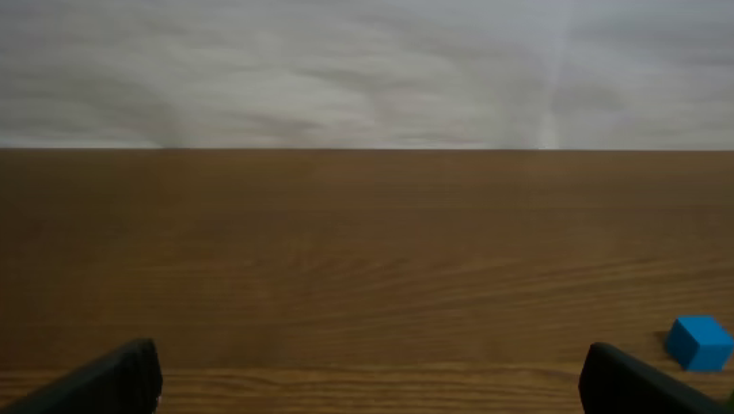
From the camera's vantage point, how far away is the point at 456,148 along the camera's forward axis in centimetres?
64.3

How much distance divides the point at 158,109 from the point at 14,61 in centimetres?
18.0

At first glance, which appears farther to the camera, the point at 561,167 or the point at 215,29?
the point at 561,167

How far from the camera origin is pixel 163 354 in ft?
1.030

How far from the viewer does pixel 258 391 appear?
0.289 m

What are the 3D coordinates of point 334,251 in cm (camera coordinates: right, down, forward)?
(-3.1, 4.3, 42.4)

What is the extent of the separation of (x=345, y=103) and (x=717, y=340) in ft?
1.538

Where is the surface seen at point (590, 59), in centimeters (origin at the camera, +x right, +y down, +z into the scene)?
(29.6, -19.6, 58.0)

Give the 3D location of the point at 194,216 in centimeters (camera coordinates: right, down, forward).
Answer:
(-18.7, 1.0, 47.6)

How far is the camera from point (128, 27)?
21.31 inches

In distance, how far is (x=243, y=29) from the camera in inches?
21.59

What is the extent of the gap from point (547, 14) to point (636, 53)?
13.7cm

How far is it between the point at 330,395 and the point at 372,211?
0.236 metres

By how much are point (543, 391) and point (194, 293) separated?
0.912 ft

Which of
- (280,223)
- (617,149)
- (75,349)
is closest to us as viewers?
(75,349)

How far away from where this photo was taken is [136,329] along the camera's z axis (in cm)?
33.4

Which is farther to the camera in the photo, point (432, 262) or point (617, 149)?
point (617, 149)

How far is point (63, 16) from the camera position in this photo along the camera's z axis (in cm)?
53.2

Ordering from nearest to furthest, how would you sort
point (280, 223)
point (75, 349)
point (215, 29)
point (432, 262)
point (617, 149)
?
point (75, 349) < point (432, 262) < point (280, 223) < point (215, 29) < point (617, 149)

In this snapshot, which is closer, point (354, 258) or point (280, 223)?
point (354, 258)

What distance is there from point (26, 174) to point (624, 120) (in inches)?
31.90

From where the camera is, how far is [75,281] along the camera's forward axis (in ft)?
1.249

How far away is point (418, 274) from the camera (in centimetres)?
39.4
